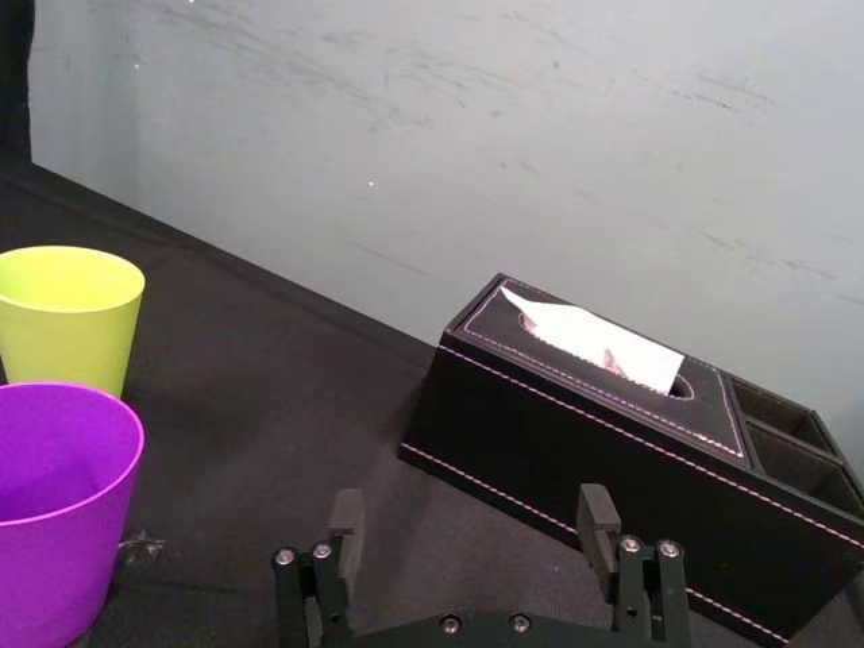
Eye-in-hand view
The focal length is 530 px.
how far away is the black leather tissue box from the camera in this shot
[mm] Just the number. 266
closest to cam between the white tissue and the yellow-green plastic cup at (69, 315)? yellow-green plastic cup
